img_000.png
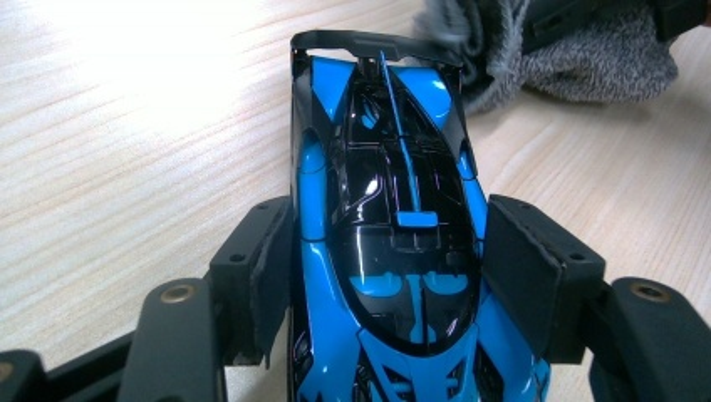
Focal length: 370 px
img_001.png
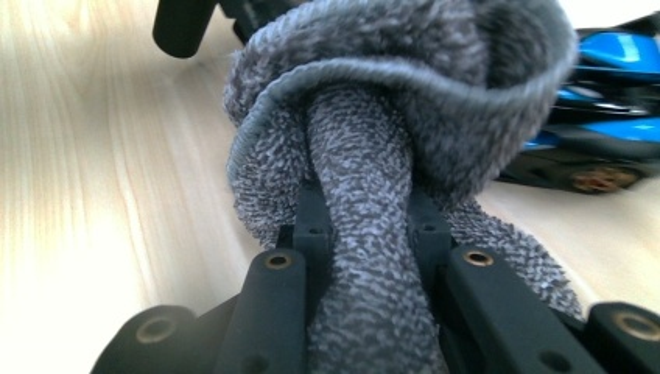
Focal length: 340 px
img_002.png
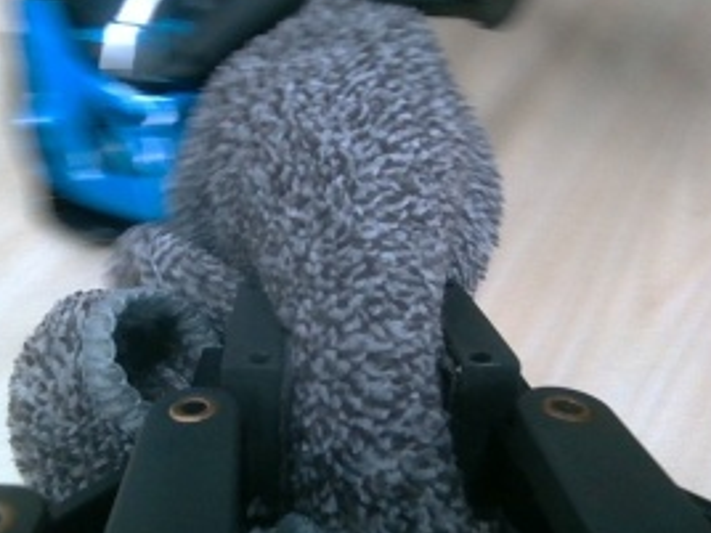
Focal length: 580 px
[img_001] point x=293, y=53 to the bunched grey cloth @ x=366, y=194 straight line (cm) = 3.7
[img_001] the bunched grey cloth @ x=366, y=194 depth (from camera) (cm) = 7.4
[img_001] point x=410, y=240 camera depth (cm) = 7.1
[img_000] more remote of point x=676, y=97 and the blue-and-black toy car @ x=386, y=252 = point x=676, y=97
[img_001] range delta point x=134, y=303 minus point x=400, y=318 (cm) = 7.8
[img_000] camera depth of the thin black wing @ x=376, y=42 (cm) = 13.3
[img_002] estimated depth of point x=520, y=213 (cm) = 19.8
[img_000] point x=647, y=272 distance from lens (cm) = 14.4
